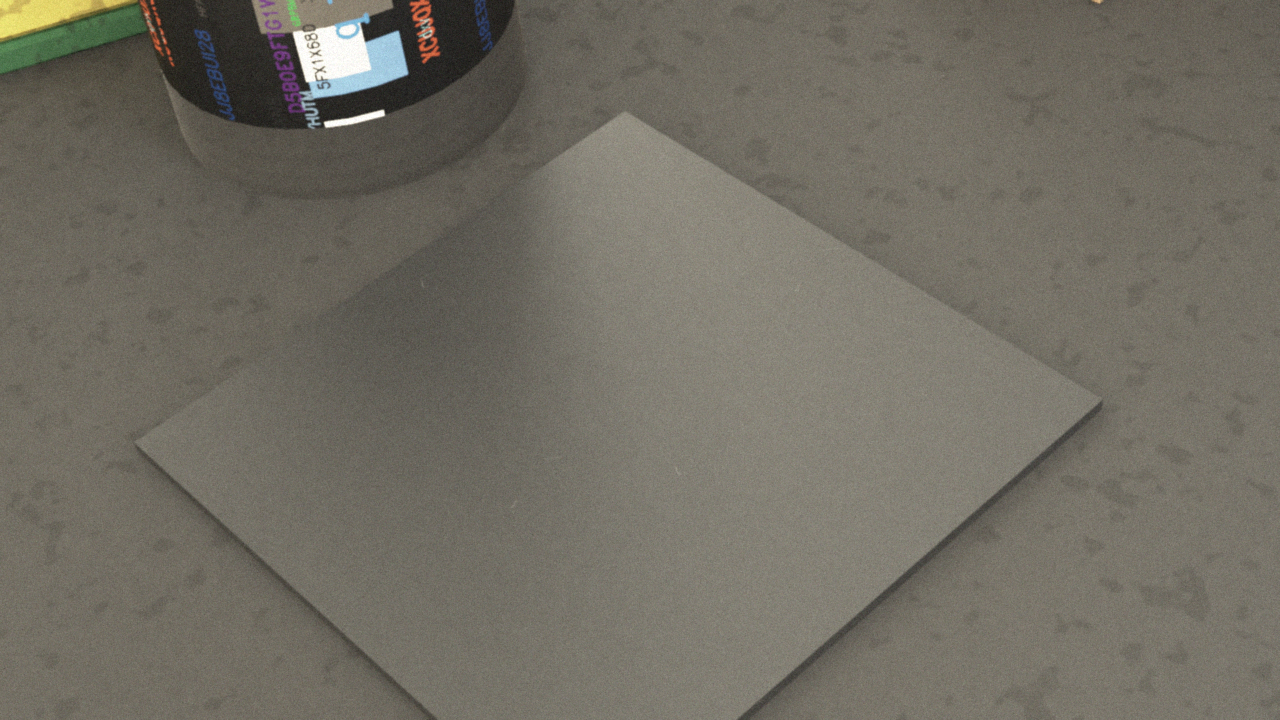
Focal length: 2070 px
From where the camera sits, does the point at (1252, 589) lie nearer than the point at (256, 98)?
Yes
Tell me how far it is between the tile at (615, 445) and the point at (914, 387). No need to be exact.
~43 millimetres
From this vantage point, how far off is the tile at (615, 445)? No need to be exact.
~290 millimetres
